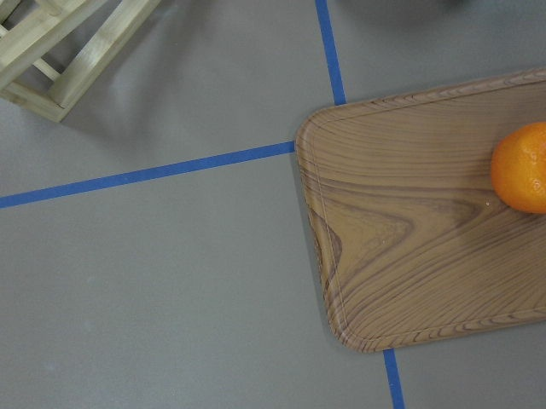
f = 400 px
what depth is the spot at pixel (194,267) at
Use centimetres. 35.6 cm
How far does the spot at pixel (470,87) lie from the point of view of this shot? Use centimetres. 34.2 cm
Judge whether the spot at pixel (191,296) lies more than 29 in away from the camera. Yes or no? No
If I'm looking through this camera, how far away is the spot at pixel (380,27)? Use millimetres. 357 mm
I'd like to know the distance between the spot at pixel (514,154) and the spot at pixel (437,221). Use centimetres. 7.8 cm
